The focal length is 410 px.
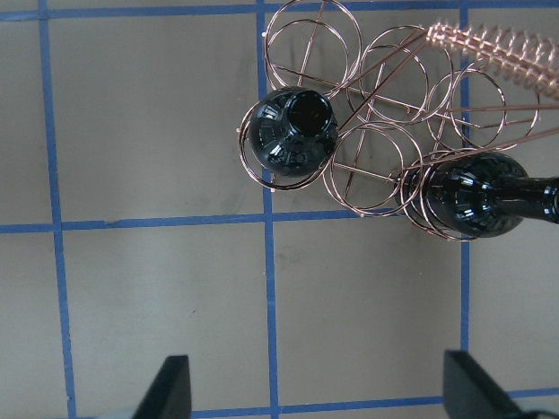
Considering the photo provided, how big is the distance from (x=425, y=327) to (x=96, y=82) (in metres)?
0.482

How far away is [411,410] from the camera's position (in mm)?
516

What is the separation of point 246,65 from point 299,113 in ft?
0.889

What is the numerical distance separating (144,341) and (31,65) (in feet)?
1.122

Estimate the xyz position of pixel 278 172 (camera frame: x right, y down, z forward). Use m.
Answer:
(-0.001, -0.030, 0.337)

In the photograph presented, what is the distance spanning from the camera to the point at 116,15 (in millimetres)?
463

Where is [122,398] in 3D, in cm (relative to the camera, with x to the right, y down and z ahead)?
(-19.0, 22.9, 50.5)

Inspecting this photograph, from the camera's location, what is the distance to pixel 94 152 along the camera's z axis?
0.477 metres

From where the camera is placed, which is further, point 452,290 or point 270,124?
point 452,290

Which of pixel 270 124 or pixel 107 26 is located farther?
pixel 107 26

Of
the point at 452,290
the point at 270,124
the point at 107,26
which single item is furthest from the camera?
the point at 452,290

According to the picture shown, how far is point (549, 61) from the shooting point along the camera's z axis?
15.9 centimetres

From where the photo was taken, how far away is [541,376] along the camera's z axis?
1.695 ft

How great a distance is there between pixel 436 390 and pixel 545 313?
0.543 feet

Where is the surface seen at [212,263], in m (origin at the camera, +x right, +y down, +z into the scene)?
(-0.080, 0.064, 0.493)

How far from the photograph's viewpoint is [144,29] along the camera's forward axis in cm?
46.5

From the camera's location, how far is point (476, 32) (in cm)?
16.4

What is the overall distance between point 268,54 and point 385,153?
177 mm

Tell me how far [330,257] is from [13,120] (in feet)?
1.297

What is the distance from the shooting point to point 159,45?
46.7cm

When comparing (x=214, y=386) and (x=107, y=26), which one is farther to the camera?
(x=214, y=386)

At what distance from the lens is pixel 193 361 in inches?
19.81

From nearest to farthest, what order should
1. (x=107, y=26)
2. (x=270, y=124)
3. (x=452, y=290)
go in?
(x=270, y=124) → (x=107, y=26) → (x=452, y=290)
